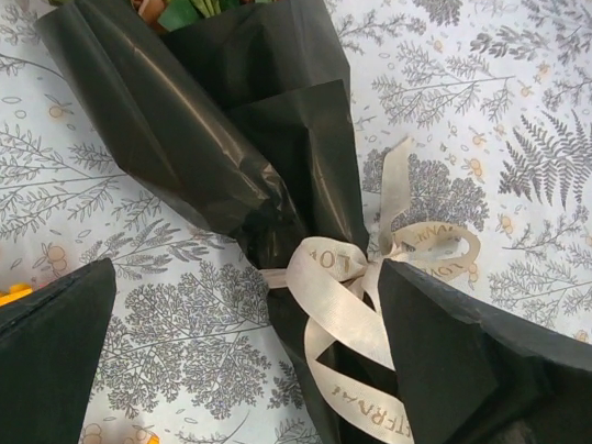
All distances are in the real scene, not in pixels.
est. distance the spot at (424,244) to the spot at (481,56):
0.205 meters
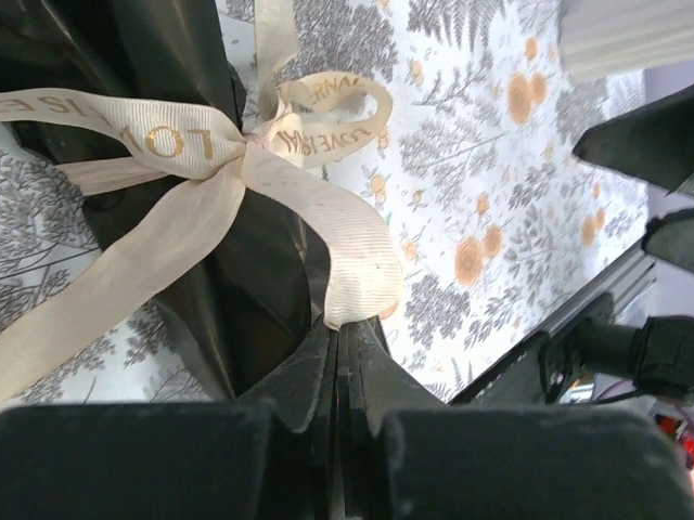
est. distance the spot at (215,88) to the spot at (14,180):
0.100 meters
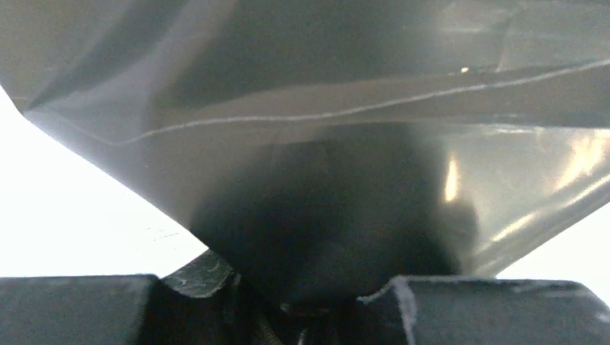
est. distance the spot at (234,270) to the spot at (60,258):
0.309 meters
